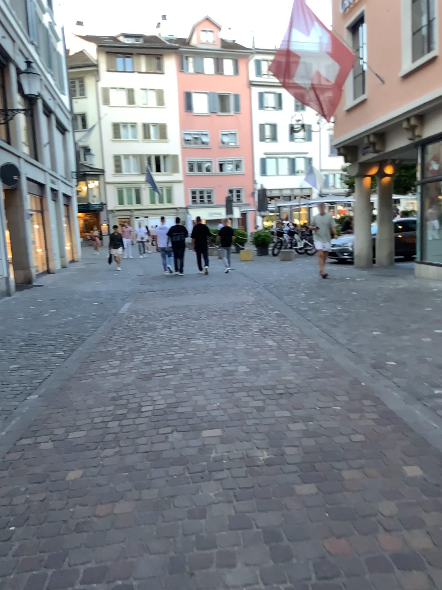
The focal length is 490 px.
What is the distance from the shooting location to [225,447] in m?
2.88

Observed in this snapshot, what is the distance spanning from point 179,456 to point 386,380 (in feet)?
6.30

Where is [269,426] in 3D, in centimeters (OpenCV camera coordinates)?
(32, 89, 313)

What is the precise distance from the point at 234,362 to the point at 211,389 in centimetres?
75

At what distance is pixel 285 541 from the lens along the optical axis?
6.50ft

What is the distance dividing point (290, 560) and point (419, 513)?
25.9 inches

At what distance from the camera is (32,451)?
302 cm

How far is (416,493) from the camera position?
2289 millimetres

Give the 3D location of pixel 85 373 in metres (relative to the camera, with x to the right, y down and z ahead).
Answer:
(-1.27, 0.80, 4.59)

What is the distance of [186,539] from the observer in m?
2.04

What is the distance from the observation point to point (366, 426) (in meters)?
3.06

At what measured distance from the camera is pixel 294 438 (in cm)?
295

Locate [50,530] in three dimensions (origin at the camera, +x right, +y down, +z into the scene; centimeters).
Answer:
(-75, 107, 216)

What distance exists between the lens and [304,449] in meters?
2.79

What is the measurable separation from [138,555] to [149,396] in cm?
191

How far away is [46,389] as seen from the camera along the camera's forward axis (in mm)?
4211
